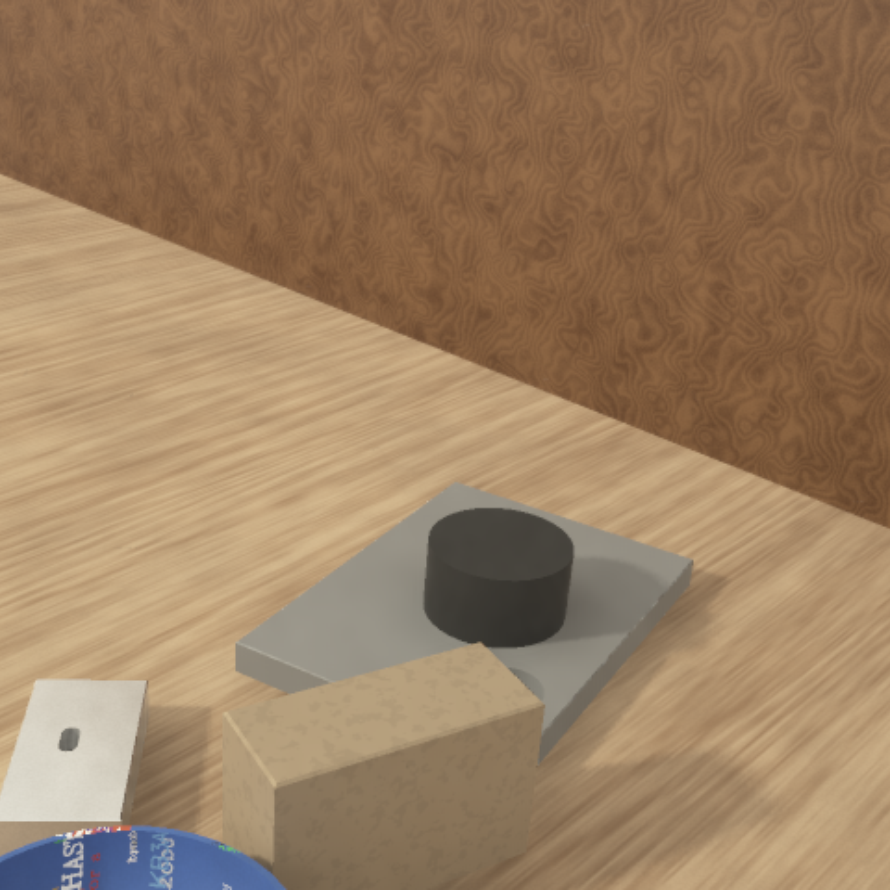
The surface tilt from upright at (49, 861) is 10°.
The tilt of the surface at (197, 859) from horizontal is 79°.
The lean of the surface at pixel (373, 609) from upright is 90°.
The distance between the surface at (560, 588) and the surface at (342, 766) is 143 millimeters.
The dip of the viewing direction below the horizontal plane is 25°.
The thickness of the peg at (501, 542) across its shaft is 50 millimeters.
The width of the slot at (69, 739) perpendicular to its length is 5 millimeters.
